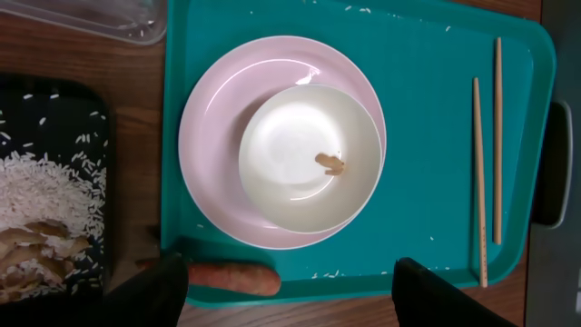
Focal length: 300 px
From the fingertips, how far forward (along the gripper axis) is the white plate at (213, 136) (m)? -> 0.166 m.
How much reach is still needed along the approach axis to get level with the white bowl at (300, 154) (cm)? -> Estimated 18.2 cm.
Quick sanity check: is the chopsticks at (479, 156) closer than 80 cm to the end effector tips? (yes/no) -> Yes.
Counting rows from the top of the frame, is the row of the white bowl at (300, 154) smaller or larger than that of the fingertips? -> The row number is smaller for the white bowl at (300, 154).
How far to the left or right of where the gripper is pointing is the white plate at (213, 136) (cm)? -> I'd say 6.6 cm to the left.
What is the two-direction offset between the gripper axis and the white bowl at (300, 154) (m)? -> The in-plane displacement from the gripper axis to the white bowl at (300, 154) amounts to 0.009 m to the right and 0.042 m down.
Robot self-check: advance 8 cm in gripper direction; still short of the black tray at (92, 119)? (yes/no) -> Yes.
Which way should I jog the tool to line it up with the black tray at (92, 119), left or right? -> Hmm, left.
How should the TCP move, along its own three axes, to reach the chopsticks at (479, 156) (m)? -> Shift 0.216 m to the right, 0.067 m down and 0.235 m forward.
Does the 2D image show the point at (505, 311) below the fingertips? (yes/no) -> Yes.
